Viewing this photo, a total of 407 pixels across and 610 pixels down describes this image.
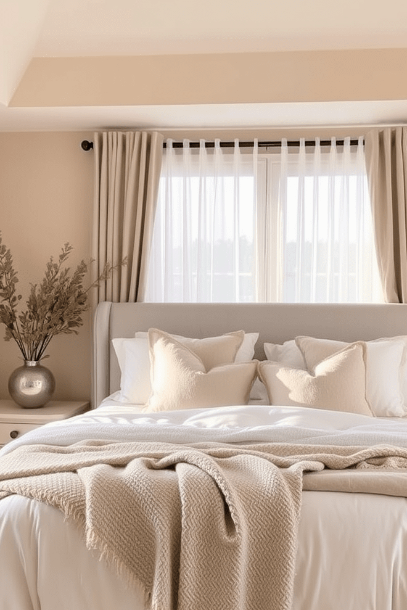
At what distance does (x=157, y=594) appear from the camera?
7.68 ft

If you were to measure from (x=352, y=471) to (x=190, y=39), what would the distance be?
2596 millimetres

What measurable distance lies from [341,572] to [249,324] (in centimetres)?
239

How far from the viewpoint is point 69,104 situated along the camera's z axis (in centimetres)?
443

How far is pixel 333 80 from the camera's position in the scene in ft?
13.9

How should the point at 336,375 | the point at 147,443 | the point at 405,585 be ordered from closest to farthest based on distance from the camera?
the point at 405,585 → the point at 147,443 → the point at 336,375

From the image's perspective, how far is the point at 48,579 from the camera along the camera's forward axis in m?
2.45

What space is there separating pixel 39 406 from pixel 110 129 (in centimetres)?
172

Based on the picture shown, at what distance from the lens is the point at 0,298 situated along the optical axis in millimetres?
5122

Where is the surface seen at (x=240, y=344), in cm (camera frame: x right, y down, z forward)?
(20, 21, 431)

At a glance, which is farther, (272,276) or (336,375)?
(272,276)

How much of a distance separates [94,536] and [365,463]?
3.12 feet

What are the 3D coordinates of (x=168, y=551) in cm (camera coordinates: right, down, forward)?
(-11, 74, 240)

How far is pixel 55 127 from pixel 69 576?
324 cm

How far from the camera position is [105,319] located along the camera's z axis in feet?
15.8

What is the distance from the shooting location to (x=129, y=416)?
3750 mm

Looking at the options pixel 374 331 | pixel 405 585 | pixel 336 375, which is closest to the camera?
pixel 405 585

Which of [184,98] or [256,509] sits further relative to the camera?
[184,98]

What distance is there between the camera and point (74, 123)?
489 centimetres

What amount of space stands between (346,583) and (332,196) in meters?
2.88

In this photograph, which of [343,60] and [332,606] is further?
[343,60]

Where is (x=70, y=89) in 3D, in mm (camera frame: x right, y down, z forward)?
(-708, -1147, 4442)

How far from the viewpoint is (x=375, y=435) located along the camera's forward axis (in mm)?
3009
